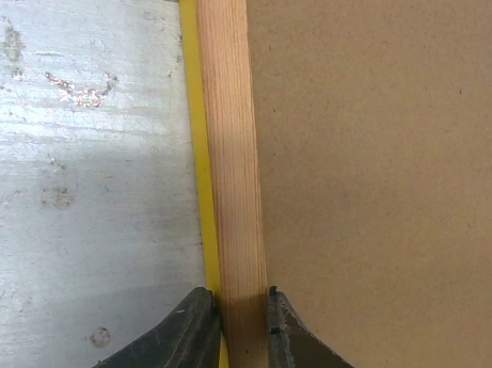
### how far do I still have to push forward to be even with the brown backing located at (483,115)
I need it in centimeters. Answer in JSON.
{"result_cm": 6.9}

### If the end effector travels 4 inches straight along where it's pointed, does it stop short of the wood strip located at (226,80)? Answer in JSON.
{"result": false}

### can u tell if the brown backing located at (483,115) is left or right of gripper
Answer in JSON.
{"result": "right"}

